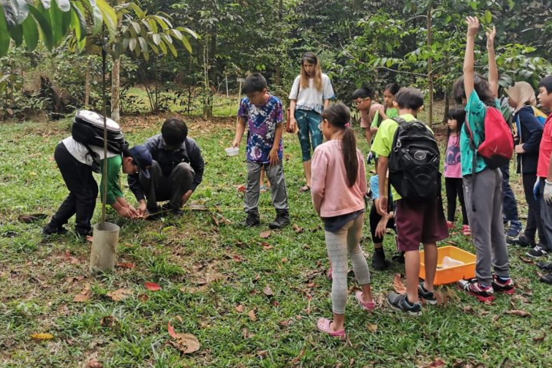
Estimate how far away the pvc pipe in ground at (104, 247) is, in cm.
359.4
